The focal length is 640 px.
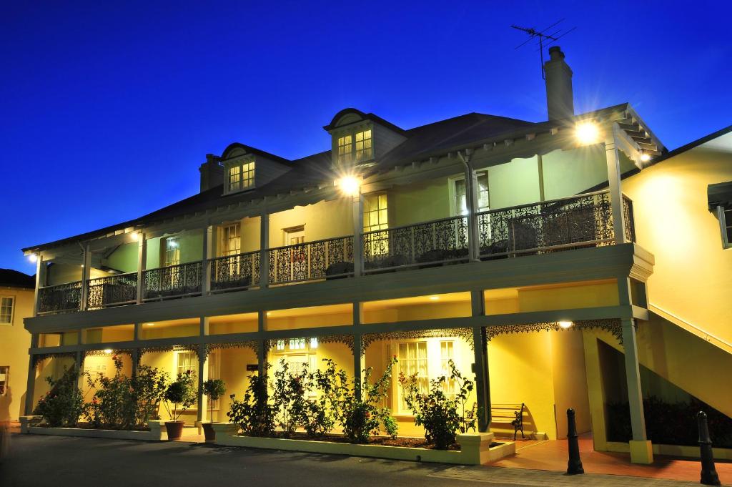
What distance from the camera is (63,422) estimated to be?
18359mm

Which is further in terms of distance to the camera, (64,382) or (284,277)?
(64,382)

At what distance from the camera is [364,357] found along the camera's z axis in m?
13.8

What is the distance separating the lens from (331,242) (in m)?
16.4

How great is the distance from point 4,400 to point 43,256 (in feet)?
40.1

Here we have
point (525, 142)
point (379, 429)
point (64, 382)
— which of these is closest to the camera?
point (525, 142)

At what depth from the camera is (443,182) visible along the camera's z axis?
16047 millimetres

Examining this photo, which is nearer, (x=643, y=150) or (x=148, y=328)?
(x=643, y=150)

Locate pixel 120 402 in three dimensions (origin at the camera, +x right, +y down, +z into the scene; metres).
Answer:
(-6.53, 4.22, 17.09)

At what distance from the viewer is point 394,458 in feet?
38.6

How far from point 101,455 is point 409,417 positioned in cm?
691

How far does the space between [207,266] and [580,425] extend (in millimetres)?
10218

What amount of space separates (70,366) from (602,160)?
20.1m

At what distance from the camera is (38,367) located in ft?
71.3

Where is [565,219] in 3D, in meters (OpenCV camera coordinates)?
(3.64, -0.44, 11.70)

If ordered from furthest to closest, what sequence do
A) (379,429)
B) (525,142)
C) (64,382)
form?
(64,382), (379,429), (525,142)

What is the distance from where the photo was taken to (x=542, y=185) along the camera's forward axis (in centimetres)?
1469

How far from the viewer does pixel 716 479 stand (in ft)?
27.7

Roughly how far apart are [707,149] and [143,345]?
14.7m

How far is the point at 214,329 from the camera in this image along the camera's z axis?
20172 mm

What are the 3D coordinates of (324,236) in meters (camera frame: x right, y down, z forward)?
(-1.17, -0.20, 18.02)

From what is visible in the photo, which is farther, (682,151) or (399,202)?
(399,202)

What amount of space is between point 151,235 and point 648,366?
13.9 m
